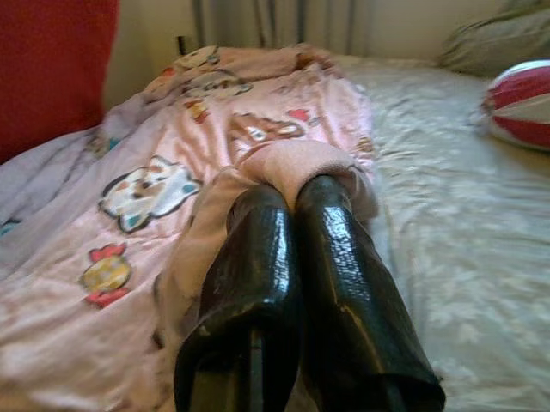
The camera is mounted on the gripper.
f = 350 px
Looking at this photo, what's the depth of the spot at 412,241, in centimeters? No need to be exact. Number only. 60
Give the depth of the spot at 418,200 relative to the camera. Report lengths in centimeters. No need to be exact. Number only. 70
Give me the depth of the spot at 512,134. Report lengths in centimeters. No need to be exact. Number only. 85
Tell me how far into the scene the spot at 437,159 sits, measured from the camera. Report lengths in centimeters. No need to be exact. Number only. 83
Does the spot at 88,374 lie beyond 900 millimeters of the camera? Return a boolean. false
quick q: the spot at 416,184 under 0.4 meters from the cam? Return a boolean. false
